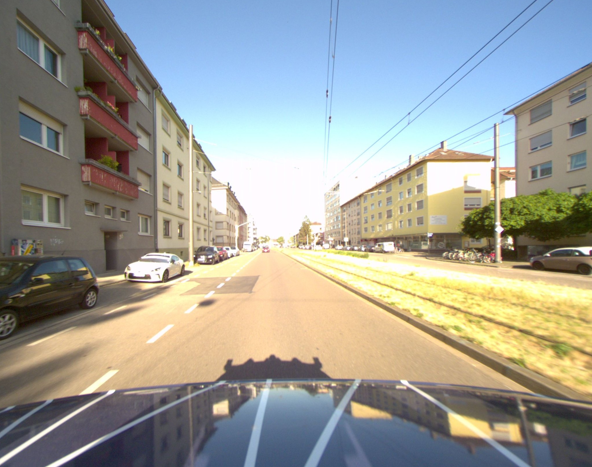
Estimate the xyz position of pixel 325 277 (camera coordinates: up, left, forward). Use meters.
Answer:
(-2.05, -1.28, 12.31)

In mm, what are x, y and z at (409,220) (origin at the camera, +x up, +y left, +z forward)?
(2255, -20627, 51591)

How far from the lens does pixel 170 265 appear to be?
40.0 ft

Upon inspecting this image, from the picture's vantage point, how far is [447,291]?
8019 millimetres

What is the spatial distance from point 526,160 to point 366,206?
44.1 m

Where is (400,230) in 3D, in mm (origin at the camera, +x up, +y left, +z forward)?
(463, -20215, 54535)

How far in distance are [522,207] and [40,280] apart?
96.7 feet

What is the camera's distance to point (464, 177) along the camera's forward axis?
46034 mm

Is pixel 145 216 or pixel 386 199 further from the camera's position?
pixel 386 199

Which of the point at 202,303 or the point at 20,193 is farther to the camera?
the point at 20,193

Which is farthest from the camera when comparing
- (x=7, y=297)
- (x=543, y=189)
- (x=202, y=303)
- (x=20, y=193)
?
(x=543, y=189)

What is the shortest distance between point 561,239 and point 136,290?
3387 centimetres

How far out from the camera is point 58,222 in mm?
10508

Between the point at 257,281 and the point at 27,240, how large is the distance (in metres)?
9.04

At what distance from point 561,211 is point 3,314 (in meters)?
33.2

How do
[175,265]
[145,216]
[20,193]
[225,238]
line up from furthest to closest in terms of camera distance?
[225,238], [145,216], [175,265], [20,193]

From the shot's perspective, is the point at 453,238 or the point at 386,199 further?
the point at 386,199

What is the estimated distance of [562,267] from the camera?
16.7 metres

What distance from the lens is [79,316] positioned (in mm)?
6196

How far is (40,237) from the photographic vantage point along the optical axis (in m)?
9.25

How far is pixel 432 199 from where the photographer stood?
45334 millimetres

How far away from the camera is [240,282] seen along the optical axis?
38.9ft

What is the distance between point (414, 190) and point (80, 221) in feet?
163
